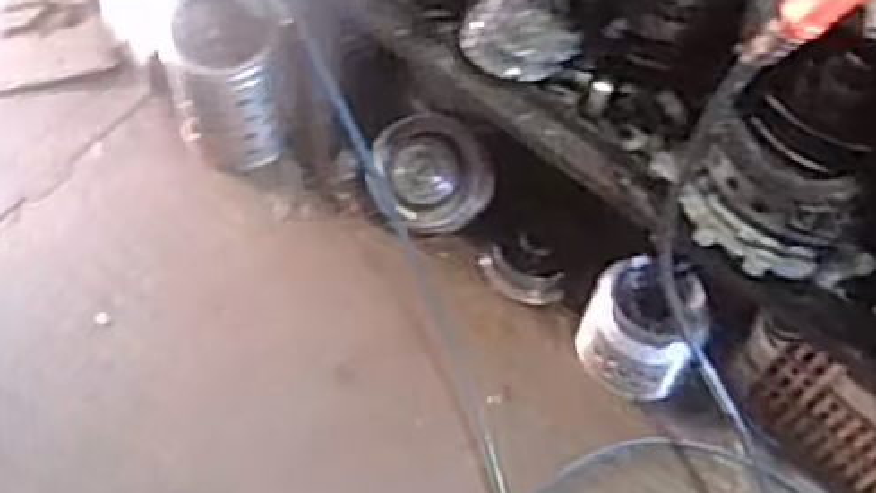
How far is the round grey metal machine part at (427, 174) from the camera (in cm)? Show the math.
Edge pixels: (433, 109), (433, 239)
Actual size ≈ 17.8 cm
Size in pixels = 239 - 109 = 130 px
Focal length ≈ 1140 px
Distance from the camera = focal length · actual size / size in pixels = 1140 · 17.8 / 130 = 156.1 cm
